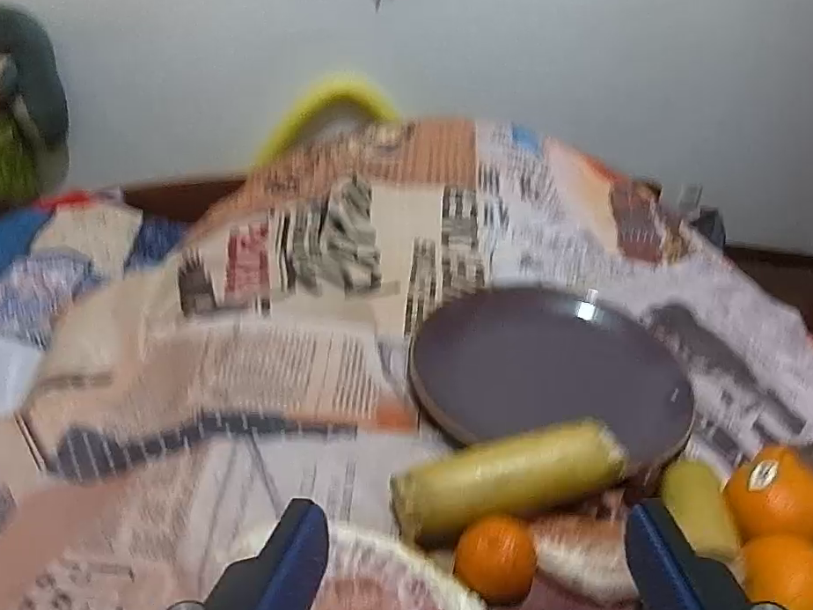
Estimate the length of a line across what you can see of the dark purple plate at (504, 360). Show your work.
Real size ≈ 19.6 cm
Edge pixels: (410, 349), (693, 395)
Size in pixels = √((693 − 410)² + (395 − 349)²) = 287 px
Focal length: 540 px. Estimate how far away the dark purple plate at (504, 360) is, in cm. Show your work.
Distance from the camera = focal length × real size / size in pixels = 540 × 19.6 / 287 = 36.9 cm
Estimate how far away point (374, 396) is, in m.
0.33
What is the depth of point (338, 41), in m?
1.28
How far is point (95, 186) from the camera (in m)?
1.32
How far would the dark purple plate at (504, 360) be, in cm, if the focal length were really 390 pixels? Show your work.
Distance from the camera = focal length × real size / size in pixels = 390 × 19.6 / 287 = 26.6 cm
